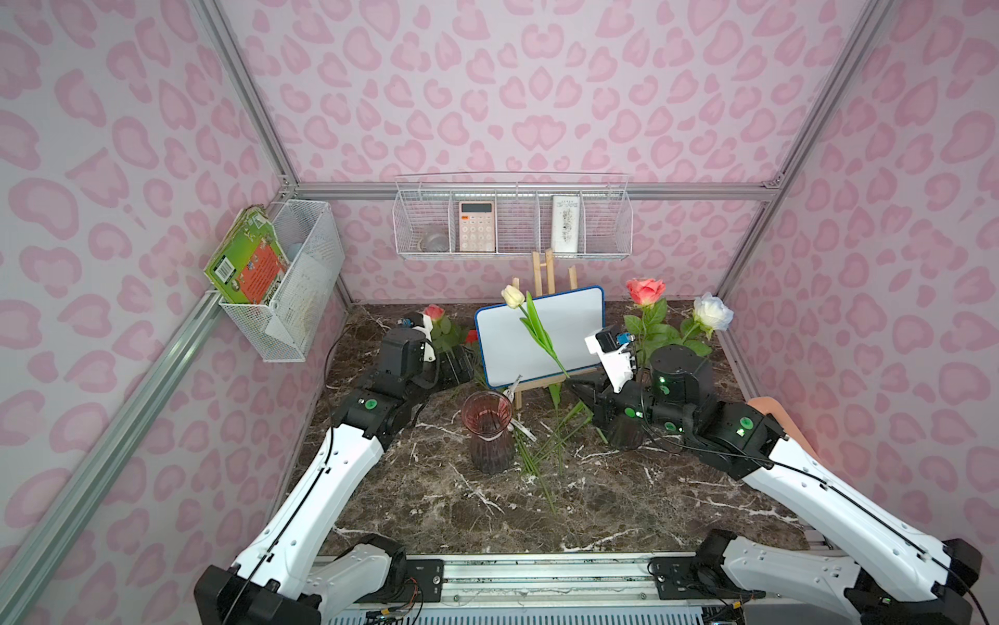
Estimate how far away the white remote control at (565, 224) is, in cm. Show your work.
True span ≈ 13.6 cm
Edge pixels: (565, 195), (565, 253)
Span in pixels = 253 - 195 = 58 px
Focal length ≈ 390 px
Distance from the camera = focal length * true span / span in pixels = 390 * 13.6 / 58 = 91.4 cm
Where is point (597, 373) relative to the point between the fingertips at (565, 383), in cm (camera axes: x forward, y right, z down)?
-4.3, 4.5, -2.0
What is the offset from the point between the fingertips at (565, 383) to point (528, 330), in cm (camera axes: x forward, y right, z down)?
2.9, -6.0, -8.7
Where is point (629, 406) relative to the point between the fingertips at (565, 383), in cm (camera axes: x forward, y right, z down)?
-9.5, 7.9, 2.1
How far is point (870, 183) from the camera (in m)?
0.754
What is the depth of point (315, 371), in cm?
110.2
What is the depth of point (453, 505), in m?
0.845
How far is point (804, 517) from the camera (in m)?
0.446
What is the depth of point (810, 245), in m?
0.906
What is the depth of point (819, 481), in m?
0.431
